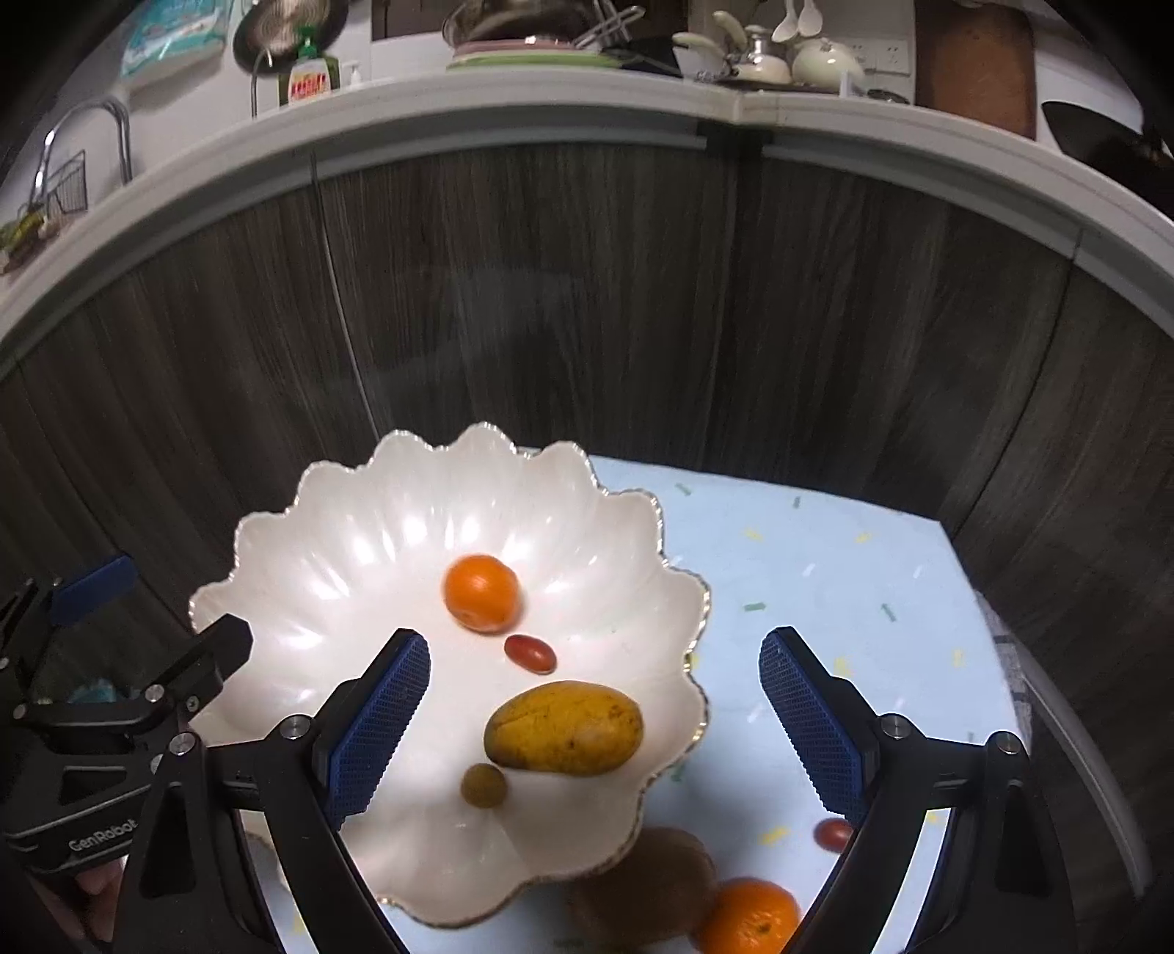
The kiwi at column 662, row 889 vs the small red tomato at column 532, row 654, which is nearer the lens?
The kiwi.
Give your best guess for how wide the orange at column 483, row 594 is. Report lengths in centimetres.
Roughly 4.3cm.
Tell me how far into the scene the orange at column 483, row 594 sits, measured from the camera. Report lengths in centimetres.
Roughly 23.4cm.
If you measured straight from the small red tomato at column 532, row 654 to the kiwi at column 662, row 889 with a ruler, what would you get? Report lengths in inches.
Roughly 5.5in.
